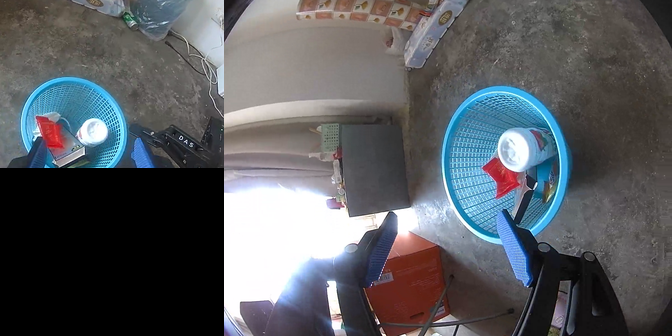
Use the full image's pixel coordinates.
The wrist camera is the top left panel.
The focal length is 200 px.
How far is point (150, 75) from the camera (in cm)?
92.0
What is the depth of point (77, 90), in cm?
52.6
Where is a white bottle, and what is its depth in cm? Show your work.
Position in the image: (92, 133)
Endpoints: (83, 123), (102, 142)
Size in the image = √((102 − 83)² + (142 − 123)²) = 27 px
Actual size ≈ 6.9 cm
Distance = focal length × actual size ÷ size in the image = 200 × 6.9 ÷ 27 = 51.1 cm
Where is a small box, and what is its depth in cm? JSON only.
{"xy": [72, 156], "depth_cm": 46.9}
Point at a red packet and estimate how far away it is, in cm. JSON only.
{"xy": [52, 133], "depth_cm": 52.4}
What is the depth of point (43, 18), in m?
0.853
